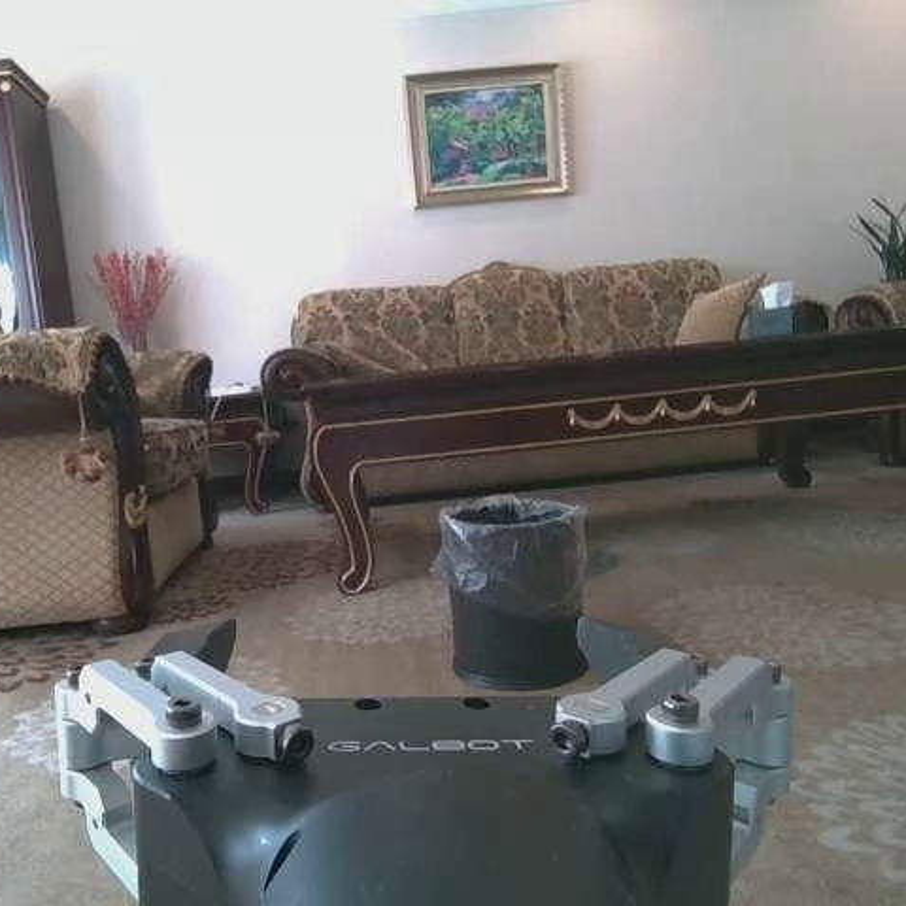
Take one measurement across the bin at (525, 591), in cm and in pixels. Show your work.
Actual size ≈ 21.2 cm
Opposite edges: (448, 593), (584, 591)
Size in the image = √((584 − 448)² + (593 − 591)²) = 136 px
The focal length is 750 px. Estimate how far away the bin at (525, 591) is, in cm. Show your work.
Depth = focal length × actual size / size in the image = 750 × 21.2 / 136 = 116.9 cm
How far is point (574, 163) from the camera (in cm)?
373.8
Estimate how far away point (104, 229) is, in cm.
372.2
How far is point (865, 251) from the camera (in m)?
3.801
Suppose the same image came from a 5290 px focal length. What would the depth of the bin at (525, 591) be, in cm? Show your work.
Depth = focal length × actual size / size in the image = 5290 × 21.2 / 136 = 824.6 cm
